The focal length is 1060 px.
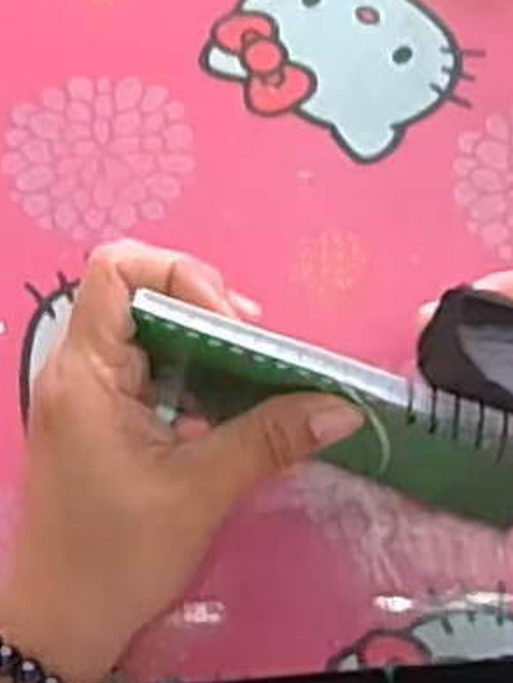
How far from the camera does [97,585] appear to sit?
0.957 ft

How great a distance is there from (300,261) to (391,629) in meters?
0.127

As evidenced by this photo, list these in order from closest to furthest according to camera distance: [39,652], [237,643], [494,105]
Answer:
[39,652] < [237,643] < [494,105]

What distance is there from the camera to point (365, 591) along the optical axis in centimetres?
35.1

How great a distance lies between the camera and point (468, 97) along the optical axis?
0.385m

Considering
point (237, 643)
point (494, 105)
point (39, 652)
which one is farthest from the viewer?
point (494, 105)

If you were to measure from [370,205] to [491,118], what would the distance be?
0.185 ft

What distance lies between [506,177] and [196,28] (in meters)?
0.127

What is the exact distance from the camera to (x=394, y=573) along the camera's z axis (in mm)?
352

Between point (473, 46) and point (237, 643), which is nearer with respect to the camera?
point (237, 643)

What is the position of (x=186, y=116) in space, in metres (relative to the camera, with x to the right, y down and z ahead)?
(-0.026, -0.082, 0.384)

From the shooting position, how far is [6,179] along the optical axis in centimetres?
37.8

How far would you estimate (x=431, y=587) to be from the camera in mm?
351

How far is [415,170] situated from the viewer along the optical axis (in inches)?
14.97

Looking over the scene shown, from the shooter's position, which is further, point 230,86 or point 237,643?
point 230,86

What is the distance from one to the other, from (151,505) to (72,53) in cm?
18.3

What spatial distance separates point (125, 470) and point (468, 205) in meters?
0.165

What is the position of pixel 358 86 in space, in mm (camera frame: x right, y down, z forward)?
(37, -94, 386)

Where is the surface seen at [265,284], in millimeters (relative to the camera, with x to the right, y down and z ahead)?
(3, -20, 371)

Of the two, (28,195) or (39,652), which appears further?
(28,195)

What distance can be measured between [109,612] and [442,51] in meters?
0.232

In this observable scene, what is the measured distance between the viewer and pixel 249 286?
370 millimetres

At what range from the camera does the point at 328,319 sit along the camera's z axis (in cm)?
36.6
